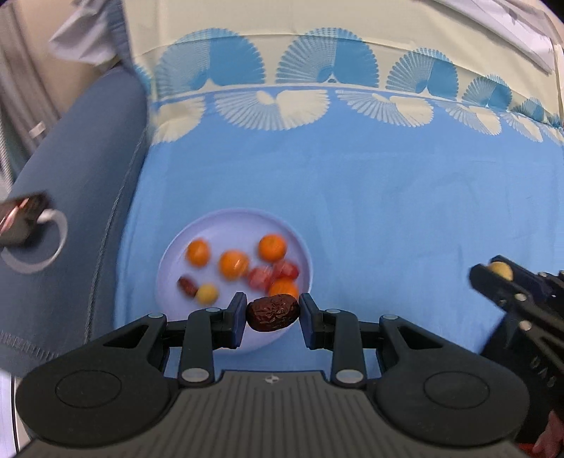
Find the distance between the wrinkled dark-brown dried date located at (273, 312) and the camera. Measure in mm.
~130 mm

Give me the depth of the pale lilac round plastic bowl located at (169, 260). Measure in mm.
~339 mm

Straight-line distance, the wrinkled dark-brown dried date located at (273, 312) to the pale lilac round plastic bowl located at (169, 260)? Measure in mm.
~254 mm

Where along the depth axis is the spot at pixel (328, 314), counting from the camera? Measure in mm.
~106 mm

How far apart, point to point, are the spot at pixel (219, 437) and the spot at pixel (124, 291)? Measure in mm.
~344 mm

